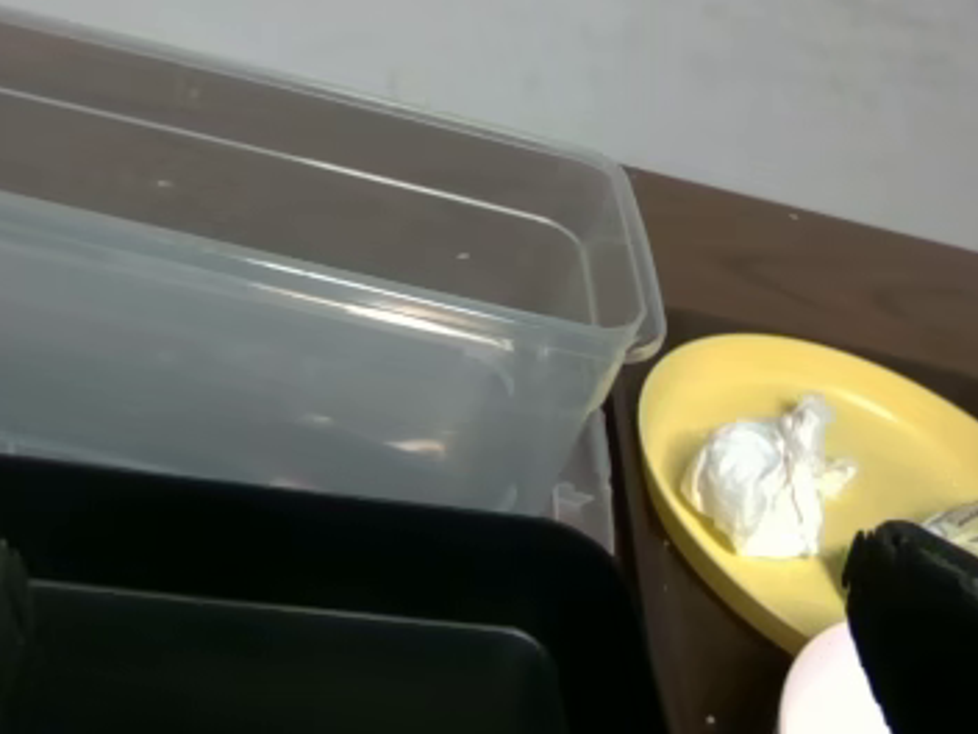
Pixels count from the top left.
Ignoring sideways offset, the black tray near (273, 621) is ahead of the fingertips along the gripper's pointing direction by 11.9 centimeters.
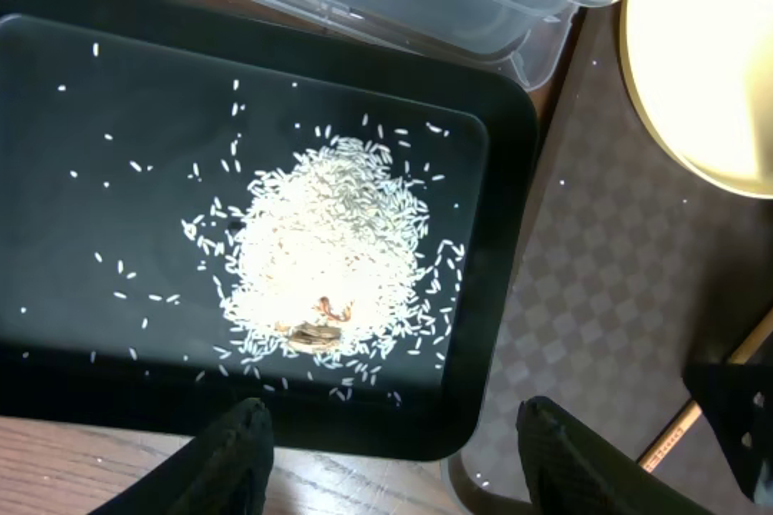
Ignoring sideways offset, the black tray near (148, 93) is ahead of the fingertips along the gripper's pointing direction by 16.5 centimeters.
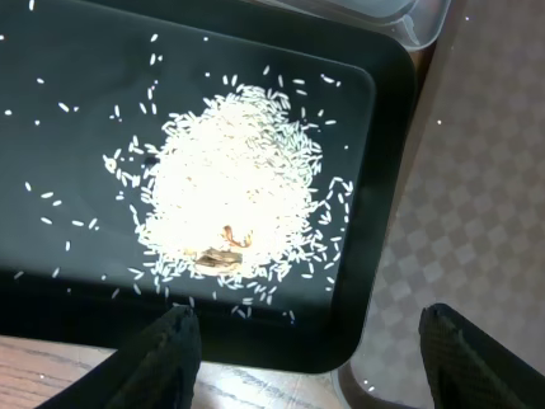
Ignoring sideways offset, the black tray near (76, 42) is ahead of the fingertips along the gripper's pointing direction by 16.6 centimeters.
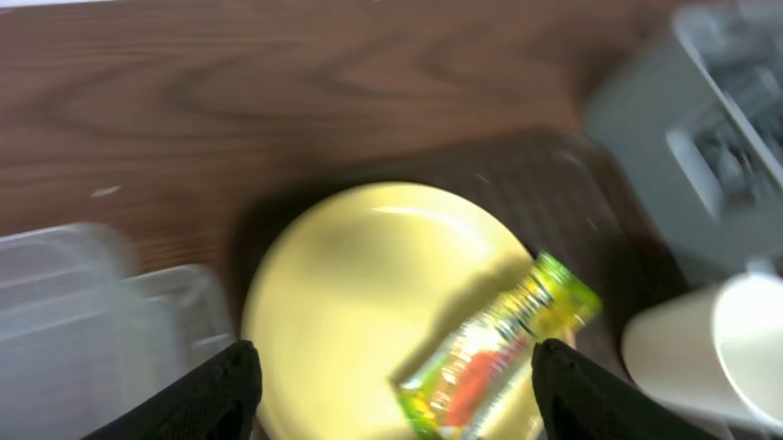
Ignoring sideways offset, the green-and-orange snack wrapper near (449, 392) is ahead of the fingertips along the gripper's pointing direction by 9.3 centimeters.
